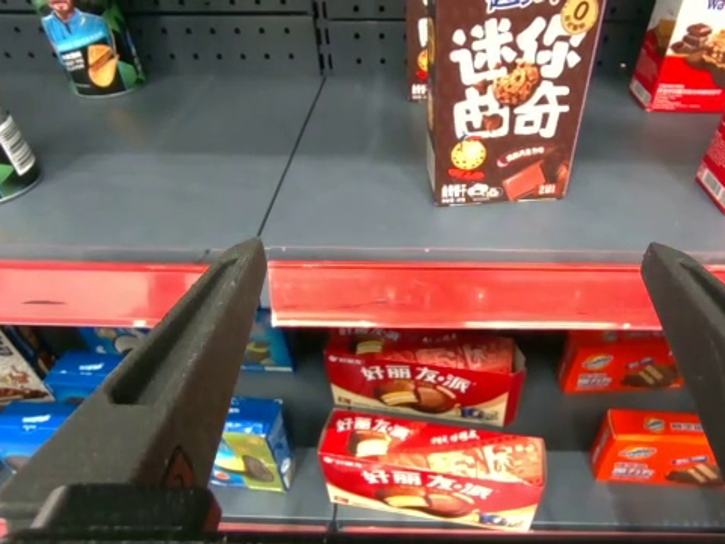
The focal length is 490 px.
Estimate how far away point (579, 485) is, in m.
0.582
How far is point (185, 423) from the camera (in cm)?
7.7
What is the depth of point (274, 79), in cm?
49.8
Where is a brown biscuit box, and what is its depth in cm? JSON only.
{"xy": [509, 47], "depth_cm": 26.1}
